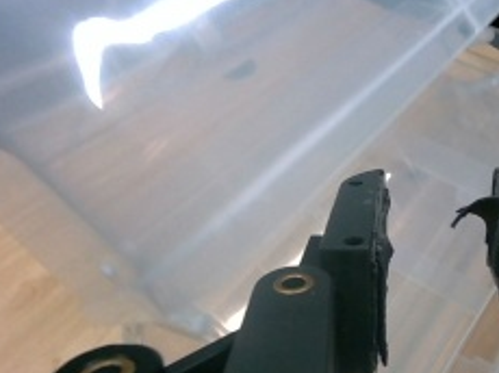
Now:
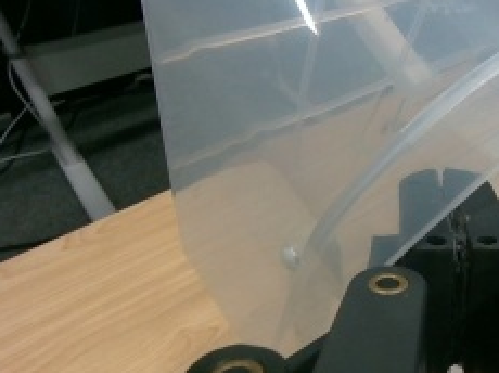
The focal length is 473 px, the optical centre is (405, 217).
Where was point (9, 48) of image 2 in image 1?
out of view
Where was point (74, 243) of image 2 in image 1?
out of view
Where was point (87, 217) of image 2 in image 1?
out of view
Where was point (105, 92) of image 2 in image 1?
out of view
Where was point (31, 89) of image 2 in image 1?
out of view
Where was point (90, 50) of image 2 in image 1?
out of view
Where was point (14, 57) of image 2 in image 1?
out of view
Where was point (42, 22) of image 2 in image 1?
out of view
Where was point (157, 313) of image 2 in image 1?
out of view
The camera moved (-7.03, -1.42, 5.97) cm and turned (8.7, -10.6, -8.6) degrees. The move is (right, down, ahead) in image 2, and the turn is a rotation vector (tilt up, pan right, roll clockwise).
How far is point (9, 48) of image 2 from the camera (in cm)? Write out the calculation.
Same point in image 1: out of view, so can't triangulate
Depth by eye: about 123.8 cm
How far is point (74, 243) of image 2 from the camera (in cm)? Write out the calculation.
Same point in image 1: out of view, so can't triangulate
Depth by eye: about 41.2 cm
